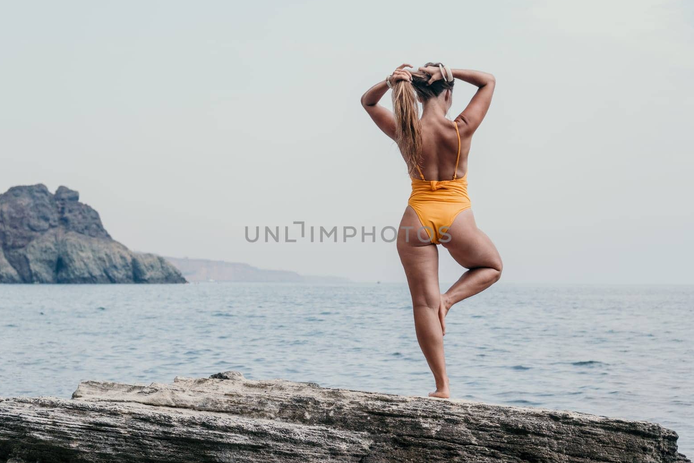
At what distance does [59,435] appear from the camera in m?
4.93

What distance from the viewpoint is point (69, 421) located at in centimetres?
499

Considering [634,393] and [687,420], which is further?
[634,393]

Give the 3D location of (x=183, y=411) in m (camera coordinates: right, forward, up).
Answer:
(-1.27, 5.08, -1.40)

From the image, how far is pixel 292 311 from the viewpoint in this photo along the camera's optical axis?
38.2m

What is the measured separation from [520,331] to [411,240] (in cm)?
2136

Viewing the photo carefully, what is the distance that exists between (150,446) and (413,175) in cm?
287

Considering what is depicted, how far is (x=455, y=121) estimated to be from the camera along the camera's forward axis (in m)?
5.10

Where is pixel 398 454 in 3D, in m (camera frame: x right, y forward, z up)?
(0.38, 4.74, -1.61)

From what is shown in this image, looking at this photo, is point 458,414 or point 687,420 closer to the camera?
point 458,414

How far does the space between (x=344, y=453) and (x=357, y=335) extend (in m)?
18.2

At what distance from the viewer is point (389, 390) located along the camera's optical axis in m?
11.9

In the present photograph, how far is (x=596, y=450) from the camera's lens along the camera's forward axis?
180 inches

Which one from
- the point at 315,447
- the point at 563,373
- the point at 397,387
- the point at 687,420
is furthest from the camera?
the point at 563,373

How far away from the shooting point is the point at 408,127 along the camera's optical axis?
5.08 m

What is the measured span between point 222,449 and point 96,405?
1141mm

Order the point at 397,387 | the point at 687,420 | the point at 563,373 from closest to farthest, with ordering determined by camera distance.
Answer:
the point at 687,420
the point at 397,387
the point at 563,373

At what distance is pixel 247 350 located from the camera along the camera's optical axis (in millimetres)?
18464

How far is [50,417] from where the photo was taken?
5.06 m

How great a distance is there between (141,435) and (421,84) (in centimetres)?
343

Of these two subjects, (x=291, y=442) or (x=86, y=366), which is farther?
(x=86, y=366)

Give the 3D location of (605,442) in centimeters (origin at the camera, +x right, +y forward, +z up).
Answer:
(181, 458, -148)

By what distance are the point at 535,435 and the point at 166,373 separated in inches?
443
